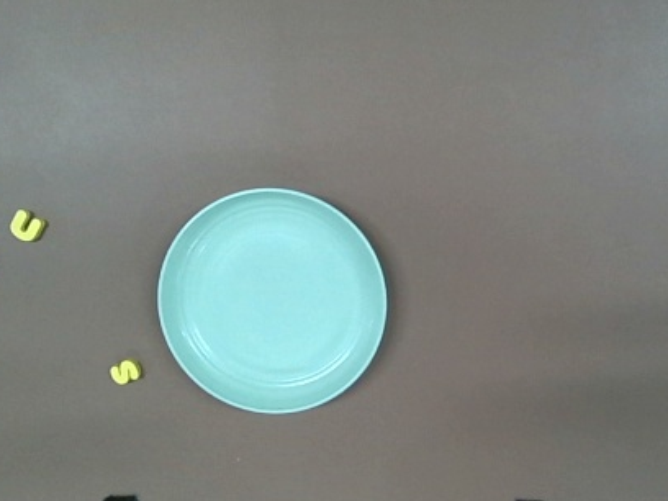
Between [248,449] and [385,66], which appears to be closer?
[385,66]

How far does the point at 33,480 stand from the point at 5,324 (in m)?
0.15

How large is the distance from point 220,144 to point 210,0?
119 mm

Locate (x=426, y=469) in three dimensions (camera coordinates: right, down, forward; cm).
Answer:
(8.7, 20.6, 58.4)

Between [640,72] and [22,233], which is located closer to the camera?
[640,72]

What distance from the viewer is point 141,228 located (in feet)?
1.89

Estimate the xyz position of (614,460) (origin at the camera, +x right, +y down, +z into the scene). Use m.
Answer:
(0.265, 0.198, 0.570)

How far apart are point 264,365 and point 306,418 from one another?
0.212 feet

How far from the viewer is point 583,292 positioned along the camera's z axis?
21.84 inches

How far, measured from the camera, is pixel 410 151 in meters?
0.55

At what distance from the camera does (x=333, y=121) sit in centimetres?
55.4

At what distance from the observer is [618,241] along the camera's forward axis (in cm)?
54.7

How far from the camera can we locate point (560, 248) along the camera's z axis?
0.55 meters

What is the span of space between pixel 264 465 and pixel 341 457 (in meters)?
0.07

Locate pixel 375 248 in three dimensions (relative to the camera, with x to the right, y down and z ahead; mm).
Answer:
(38, -2, 564)

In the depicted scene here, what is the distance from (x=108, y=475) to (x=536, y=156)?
495mm

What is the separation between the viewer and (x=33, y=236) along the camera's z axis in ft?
1.90

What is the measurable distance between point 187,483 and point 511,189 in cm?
40.8

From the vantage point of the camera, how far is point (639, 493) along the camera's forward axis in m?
0.57

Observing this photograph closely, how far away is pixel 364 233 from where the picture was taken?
0.56 meters

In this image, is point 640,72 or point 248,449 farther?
point 248,449
